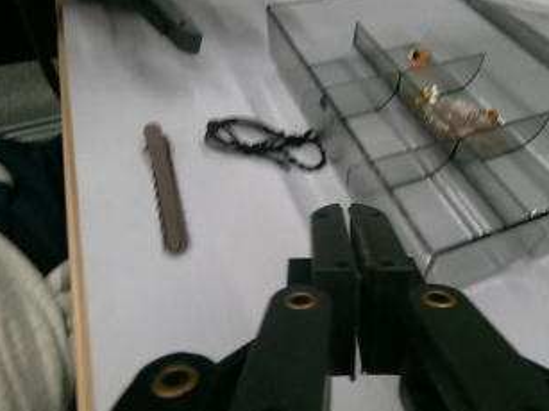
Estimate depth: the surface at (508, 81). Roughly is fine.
The surface at (508, 81) sits about 22 centimeters away.
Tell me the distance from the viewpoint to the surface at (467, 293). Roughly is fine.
It's roughly 16 centimeters from the lens.
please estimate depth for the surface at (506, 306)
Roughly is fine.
Looks like 16 centimeters.
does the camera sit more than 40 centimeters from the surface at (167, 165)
Nope
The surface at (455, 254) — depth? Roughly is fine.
It's roughly 13 centimeters from the lens.
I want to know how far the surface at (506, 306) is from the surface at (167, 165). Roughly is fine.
approx 18 centimeters
